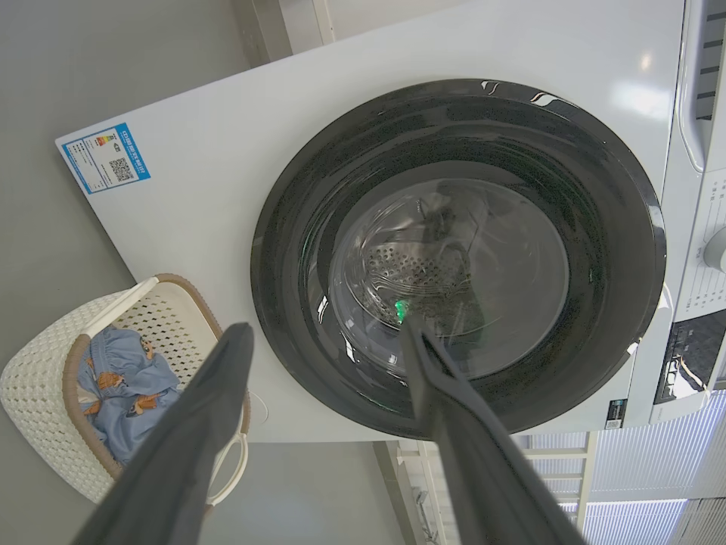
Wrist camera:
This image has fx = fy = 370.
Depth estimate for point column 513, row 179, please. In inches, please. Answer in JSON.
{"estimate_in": 15.4}
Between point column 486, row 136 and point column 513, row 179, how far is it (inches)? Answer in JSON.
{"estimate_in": 2.5}
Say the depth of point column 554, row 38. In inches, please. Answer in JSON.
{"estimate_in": 12.5}
